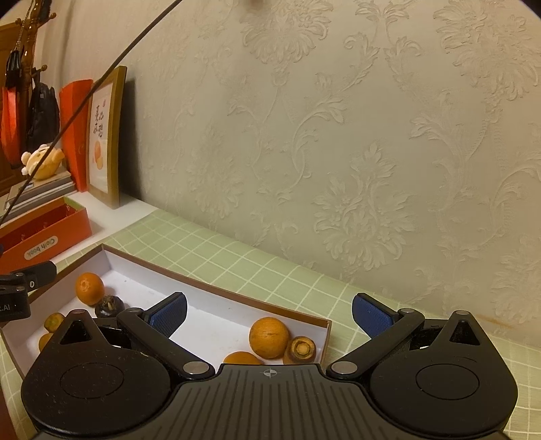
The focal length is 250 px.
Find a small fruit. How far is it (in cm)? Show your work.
Location: (269, 333)
Endpoints: (249, 330), (287, 345)
Apparent size = sqrt((287 - 249)^2 + (345 - 330)^2) = 41 px
Real size ≈ 3.8 cm
Depth = focal length * real size / apparent size = 250 * 3.8 / 41 = 23.2 cm
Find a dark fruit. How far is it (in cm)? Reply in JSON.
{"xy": [110, 306], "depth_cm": 24.4}
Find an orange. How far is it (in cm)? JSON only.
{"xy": [241, 358], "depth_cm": 20.2}
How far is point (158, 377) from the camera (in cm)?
5.0
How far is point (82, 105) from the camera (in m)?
0.258
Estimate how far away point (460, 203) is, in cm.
23.2
